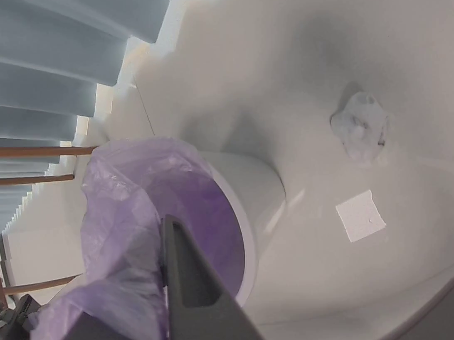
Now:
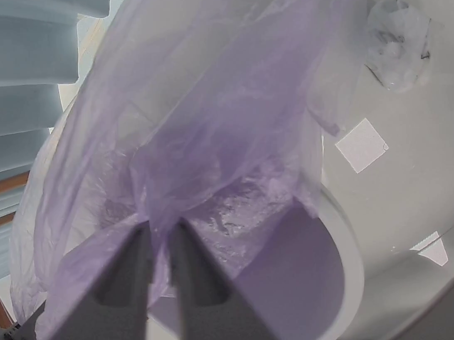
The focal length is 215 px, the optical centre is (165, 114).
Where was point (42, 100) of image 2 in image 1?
[81, 92]
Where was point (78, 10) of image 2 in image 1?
[132, 32]
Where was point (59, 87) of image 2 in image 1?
[98, 86]
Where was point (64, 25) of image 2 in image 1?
[117, 39]
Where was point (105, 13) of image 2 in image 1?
[153, 41]
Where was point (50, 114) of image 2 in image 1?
[84, 105]
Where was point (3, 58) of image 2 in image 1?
[64, 53]
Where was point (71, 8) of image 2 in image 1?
[127, 29]
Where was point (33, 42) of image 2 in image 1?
[89, 46]
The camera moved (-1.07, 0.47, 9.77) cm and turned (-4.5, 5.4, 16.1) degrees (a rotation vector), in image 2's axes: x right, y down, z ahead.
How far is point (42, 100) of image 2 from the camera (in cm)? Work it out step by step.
Match in image 1: (81, 92)
Lens distortion: too large to triangulate
Estimated depth ≈ 55.9 cm
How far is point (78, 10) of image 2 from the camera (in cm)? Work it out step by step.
Match in image 1: (132, 32)
Lens distortion: too large to triangulate
Estimated depth ≈ 38.6 cm
